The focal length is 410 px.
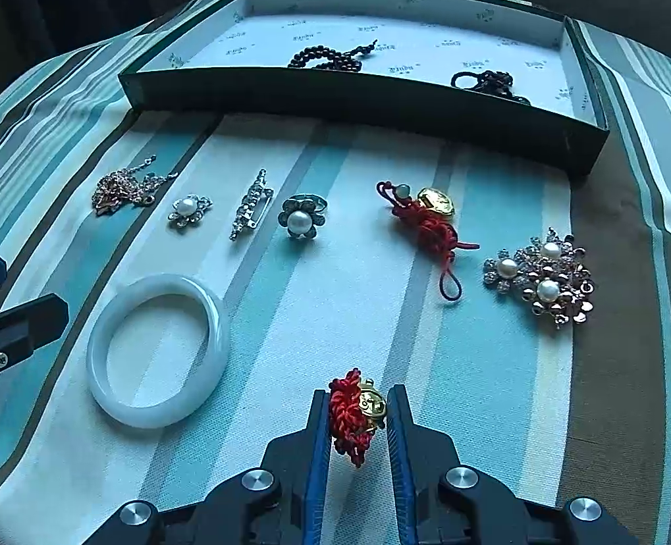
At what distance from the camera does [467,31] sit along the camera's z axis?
0.315 m

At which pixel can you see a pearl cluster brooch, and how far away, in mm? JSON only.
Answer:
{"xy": [543, 276], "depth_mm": 154}

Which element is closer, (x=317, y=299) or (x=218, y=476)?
(x=218, y=476)

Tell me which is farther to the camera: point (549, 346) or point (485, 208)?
point (485, 208)

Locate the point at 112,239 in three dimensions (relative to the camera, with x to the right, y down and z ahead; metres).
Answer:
(-0.124, -0.020, 0.200)

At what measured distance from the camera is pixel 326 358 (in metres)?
0.153

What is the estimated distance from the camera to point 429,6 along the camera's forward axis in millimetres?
323

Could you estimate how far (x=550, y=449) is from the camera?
0.403 ft

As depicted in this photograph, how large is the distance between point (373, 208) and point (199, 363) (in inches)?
4.24

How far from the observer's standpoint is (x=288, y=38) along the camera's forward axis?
0.320 m

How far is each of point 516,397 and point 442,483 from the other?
79 millimetres

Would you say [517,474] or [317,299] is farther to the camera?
[317,299]

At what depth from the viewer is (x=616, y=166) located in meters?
0.204

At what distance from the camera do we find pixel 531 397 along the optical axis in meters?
0.135

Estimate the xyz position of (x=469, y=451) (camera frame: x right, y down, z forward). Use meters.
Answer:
(0.047, 0.063, 0.127)

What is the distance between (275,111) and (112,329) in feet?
0.538

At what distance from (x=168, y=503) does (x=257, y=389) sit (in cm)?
5.8

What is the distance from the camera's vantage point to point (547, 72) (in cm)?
27.0
